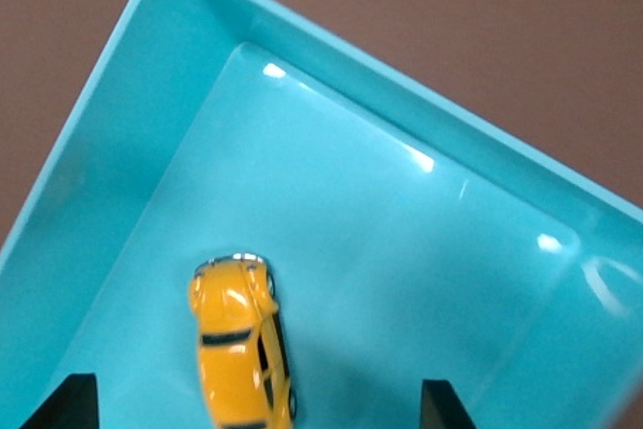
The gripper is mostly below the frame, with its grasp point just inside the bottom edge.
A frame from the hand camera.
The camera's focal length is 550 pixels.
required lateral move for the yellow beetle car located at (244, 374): left
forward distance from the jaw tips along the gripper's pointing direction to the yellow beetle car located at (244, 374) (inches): 5
